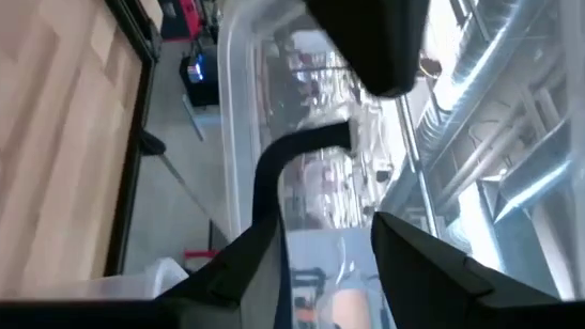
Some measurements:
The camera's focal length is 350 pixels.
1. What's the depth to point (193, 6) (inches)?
92.5 in
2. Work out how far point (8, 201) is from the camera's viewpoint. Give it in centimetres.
32.9 cm
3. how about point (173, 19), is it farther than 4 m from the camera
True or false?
false
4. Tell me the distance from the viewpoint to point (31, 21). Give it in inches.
14.9 in
